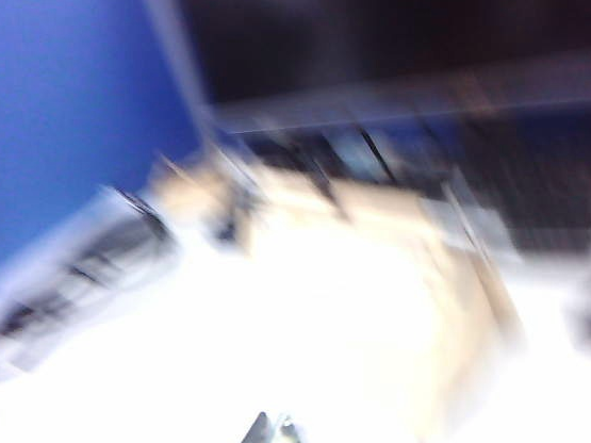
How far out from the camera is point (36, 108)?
0.672 metres

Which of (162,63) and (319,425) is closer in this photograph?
(319,425)

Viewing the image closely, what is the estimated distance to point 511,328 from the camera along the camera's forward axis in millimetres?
374

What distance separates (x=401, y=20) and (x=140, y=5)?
48.9 cm

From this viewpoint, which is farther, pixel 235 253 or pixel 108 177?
pixel 108 177

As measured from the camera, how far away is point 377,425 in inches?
13.33

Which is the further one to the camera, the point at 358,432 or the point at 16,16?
the point at 16,16

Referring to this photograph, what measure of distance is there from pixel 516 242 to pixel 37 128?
617 mm

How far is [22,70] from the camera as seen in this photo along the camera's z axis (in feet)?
2.137

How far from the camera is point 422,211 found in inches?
11.72

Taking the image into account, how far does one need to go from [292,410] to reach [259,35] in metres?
0.381

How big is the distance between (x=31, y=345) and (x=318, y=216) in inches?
15.60

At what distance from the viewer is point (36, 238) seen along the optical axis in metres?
0.693

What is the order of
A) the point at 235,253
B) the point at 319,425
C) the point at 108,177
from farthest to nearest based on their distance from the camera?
the point at 108,177 → the point at 235,253 → the point at 319,425

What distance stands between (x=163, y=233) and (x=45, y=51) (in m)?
0.287

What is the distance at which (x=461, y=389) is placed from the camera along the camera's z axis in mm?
326

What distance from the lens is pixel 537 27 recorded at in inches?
16.09

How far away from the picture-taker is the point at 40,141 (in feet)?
2.232

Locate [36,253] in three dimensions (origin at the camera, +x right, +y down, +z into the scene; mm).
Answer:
(-362, 46, 700)

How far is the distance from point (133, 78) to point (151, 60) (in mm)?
47

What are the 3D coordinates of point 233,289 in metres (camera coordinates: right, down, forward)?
(-0.068, 0.075, 0.538)

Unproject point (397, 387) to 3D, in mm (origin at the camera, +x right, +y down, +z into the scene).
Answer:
(68, 110, 317)

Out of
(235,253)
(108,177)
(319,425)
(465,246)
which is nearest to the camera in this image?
(465,246)
